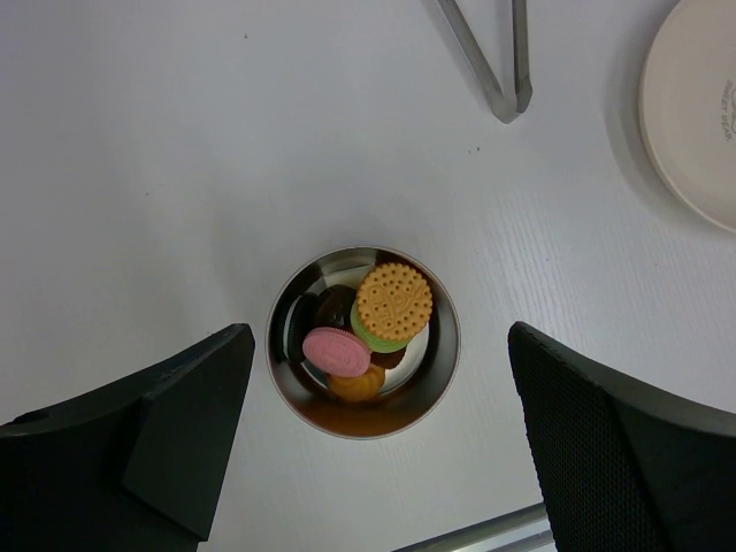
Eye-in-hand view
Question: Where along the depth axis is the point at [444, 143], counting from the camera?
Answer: 32.8 cm

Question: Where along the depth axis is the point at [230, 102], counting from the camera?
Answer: 32.1 cm

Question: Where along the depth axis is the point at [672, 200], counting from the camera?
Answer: 33.6 cm

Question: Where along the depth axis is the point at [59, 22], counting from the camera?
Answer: 31.5 cm

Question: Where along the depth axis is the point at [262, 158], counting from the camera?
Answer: 32.2 cm

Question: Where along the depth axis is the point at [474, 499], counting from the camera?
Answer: 33.1 cm

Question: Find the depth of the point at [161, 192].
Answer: 31.9 cm

